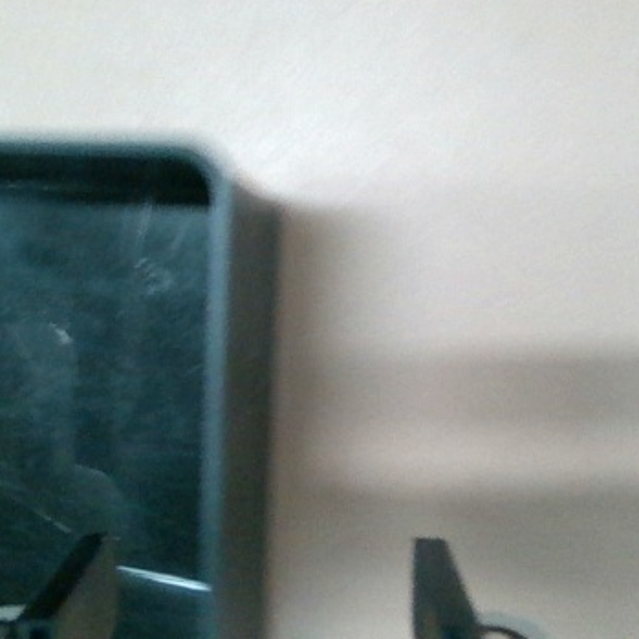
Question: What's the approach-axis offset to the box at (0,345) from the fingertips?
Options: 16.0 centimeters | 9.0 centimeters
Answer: 16.0 centimeters

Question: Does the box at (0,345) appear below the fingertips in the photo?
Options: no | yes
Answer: no

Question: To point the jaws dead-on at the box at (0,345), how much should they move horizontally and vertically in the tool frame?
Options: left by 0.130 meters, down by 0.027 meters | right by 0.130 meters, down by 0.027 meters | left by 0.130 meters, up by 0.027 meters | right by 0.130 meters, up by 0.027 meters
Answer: left by 0.130 meters, up by 0.027 meters

